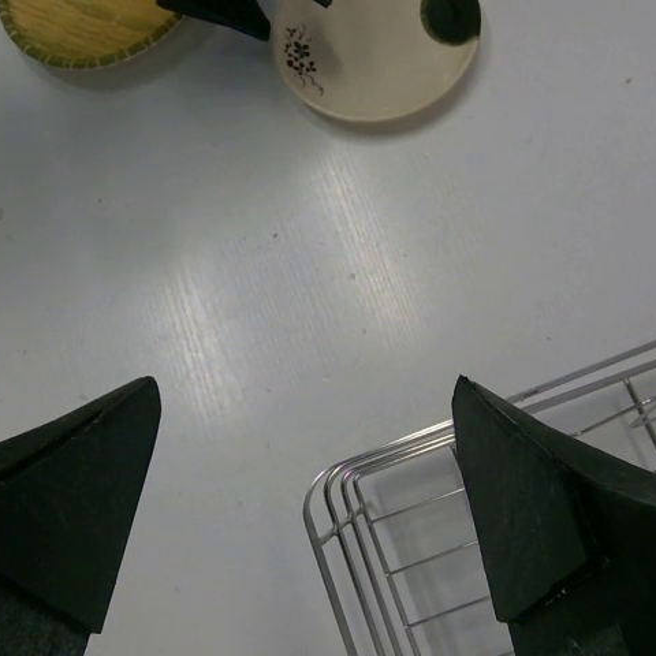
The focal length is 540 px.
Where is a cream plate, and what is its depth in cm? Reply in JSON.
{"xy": [361, 60], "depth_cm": 40.2}
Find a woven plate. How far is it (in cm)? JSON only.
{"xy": [60, 33], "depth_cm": 42.8}
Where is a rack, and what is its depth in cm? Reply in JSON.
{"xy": [386, 513], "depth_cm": 33.8}
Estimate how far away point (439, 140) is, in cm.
38.2
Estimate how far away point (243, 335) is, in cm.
37.3
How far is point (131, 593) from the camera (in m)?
0.350
